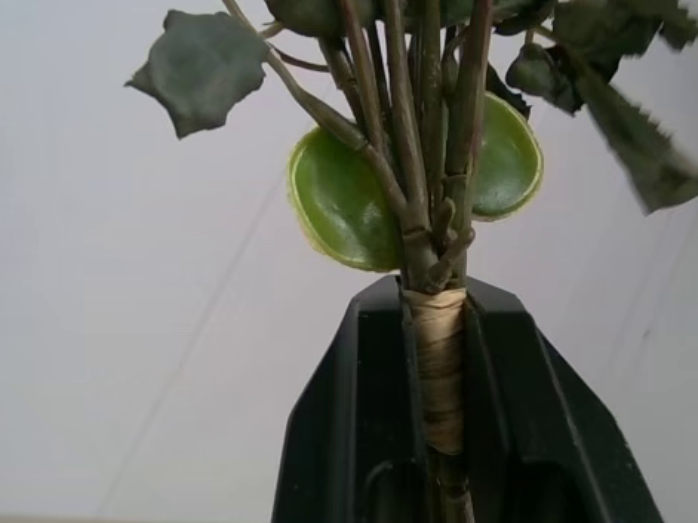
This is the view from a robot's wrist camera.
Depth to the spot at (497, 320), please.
The spot at (497, 320) sits 8 centimetres from the camera.
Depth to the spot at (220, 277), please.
The spot at (220, 277) sits 60 centimetres from the camera.
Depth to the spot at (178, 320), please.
The spot at (178, 320) sits 58 centimetres from the camera.
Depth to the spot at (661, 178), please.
The spot at (661, 178) sits 11 centimetres from the camera.
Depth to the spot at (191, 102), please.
The spot at (191, 102) sits 9 centimetres from the camera.
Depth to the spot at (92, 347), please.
The spot at (92, 347) sits 53 centimetres from the camera.
